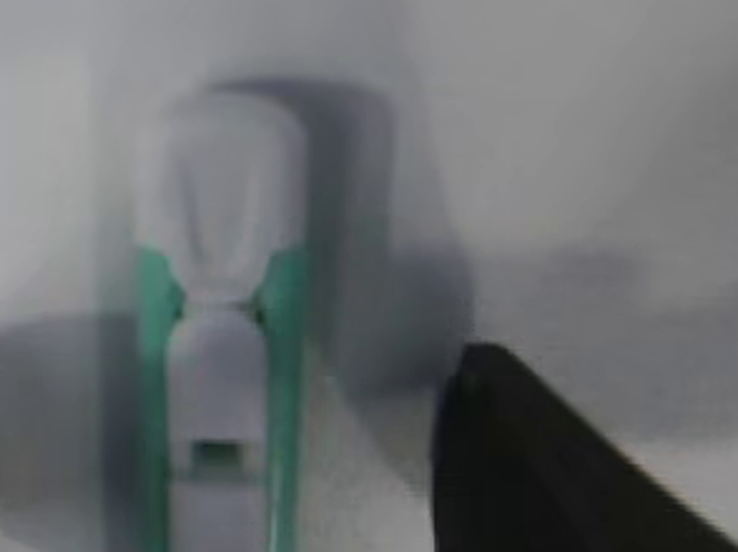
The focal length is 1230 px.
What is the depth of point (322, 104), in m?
0.116
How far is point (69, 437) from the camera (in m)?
0.124
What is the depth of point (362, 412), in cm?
12.3
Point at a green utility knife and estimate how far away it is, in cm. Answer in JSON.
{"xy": [222, 277], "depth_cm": 10.7}
